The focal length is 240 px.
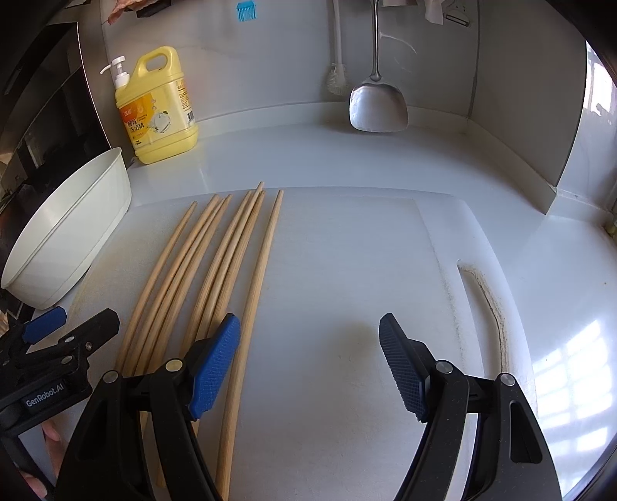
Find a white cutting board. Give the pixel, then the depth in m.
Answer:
[347, 269], 0.154 m

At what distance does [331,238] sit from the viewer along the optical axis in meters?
0.173

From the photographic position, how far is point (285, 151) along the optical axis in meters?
0.299

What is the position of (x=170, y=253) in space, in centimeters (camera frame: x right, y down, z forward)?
(-11.9, -0.8, 17.7)

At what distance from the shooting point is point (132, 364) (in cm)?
11.2

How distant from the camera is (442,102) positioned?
0.335 meters

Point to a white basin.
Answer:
(77, 231)

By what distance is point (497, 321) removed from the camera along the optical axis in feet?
0.393

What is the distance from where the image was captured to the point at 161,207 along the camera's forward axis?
0.745ft

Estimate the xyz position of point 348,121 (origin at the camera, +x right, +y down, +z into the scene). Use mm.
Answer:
(70, -259, 377)

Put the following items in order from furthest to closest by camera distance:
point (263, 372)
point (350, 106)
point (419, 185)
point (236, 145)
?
point (236, 145)
point (350, 106)
point (419, 185)
point (263, 372)

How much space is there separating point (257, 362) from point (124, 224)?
24.4 centimetres

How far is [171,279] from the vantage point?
0.156 m

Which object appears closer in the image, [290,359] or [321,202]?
[290,359]

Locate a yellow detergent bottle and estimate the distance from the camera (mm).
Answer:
(158, 108), 280 mm

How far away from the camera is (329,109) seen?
1.203 feet

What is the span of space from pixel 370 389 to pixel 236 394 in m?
0.069

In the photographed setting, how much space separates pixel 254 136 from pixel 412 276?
35.1cm

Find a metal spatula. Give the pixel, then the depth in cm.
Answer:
(378, 108), 29.7 cm

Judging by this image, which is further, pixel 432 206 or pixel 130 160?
pixel 130 160

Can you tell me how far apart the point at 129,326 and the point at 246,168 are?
226 mm
